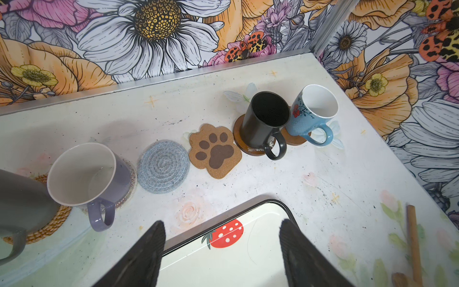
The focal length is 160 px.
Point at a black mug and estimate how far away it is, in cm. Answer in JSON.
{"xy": [266, 117], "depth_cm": 38.9}
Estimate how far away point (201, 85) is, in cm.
45.8
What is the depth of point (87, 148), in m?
0.258
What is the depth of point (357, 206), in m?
0.369
